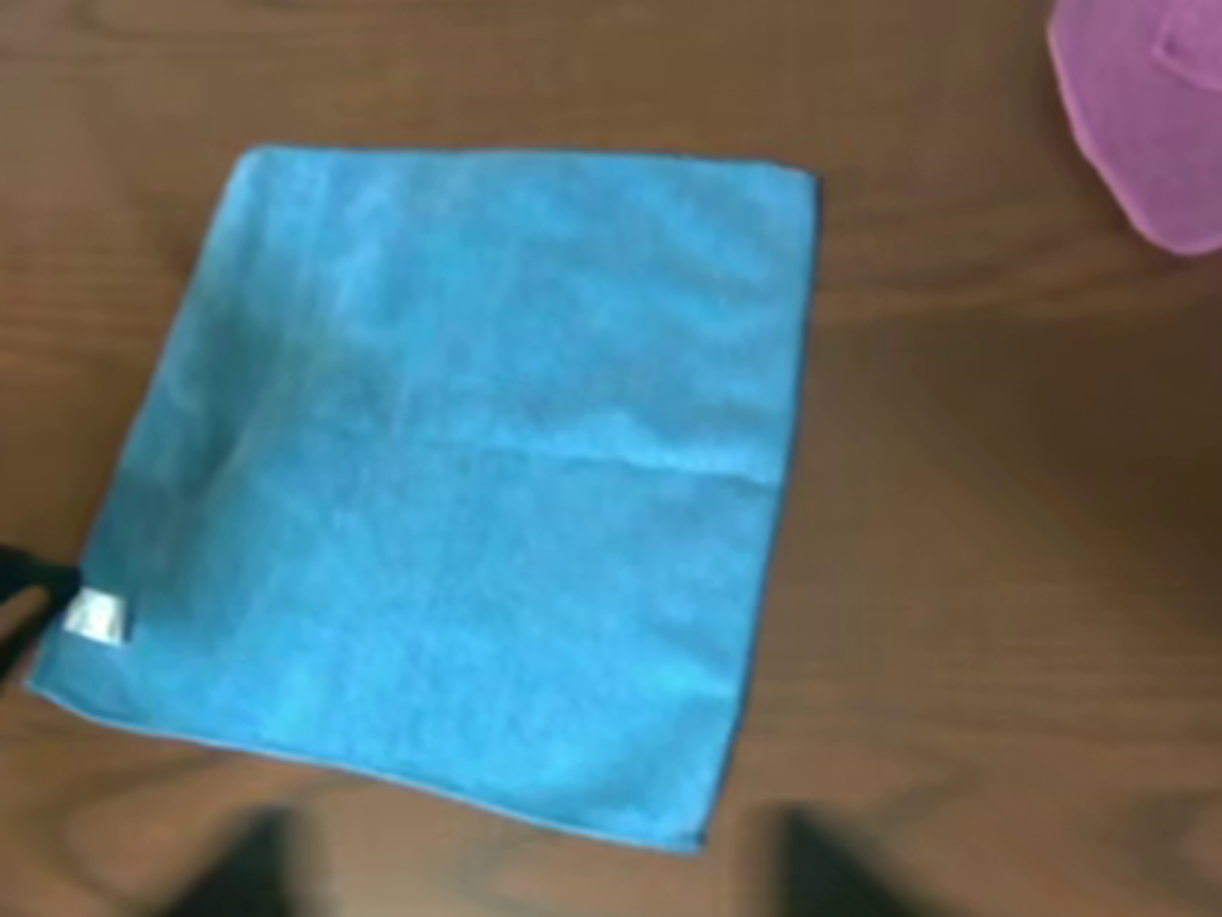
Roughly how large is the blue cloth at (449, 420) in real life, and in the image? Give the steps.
True size ≈ 29.2 cm
Opposite edges: (368, 774), (511, 155)
Apparent size = √((511 − 368)² + (774 − 155)²) = 635 px
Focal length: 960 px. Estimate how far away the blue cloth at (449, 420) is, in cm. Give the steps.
Depth = focal length × true size ÷ apparent size = 960 × 29.2 ÷ 635 = 44.1 cm
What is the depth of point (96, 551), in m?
0.450
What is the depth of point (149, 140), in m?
0.523
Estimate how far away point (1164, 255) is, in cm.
37.0
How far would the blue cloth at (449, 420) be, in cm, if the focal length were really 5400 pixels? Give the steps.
Depth = focal length × true size ÷ apparent size = 5400 × 29.2 ÷ 635 = 248.3 cm
